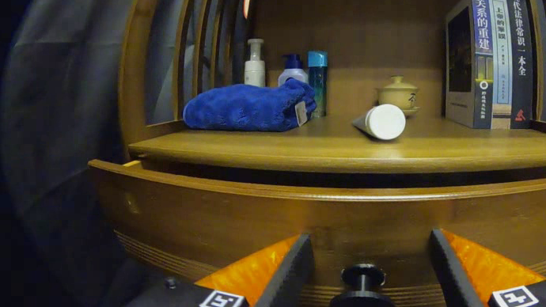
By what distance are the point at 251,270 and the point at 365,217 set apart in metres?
0.07

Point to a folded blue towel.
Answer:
(248,107)

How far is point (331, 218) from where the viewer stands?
148 mm

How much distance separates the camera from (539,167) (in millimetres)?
114

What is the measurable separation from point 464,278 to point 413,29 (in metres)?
0.56

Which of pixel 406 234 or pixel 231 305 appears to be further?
pixel 406 234

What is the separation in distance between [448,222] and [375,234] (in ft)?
0.15

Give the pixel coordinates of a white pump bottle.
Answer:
(255, 64)

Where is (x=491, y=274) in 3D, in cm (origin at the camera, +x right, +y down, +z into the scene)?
(8.6, 6.6, 7.2)

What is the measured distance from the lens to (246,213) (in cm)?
16.8

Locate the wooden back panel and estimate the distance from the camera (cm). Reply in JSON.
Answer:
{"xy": [350, 30], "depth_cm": 48.9}

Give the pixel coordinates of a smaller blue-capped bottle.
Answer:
[292, 70]

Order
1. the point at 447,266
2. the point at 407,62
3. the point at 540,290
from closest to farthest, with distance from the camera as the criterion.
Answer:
the point at 540,290 < the point at 447,266 < the point at 407,62

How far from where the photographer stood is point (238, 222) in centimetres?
17.3

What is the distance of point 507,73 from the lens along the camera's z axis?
23.8 cm

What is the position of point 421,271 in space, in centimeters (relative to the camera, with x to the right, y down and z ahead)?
(9.0, 9.6, 13.8)

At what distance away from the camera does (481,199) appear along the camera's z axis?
0.11 m

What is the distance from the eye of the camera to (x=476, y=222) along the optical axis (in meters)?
0.12

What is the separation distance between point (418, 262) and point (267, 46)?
584 mm

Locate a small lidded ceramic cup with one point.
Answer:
(399,94)

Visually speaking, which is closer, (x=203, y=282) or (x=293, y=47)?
(x=203, y=282)

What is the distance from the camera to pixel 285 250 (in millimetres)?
137
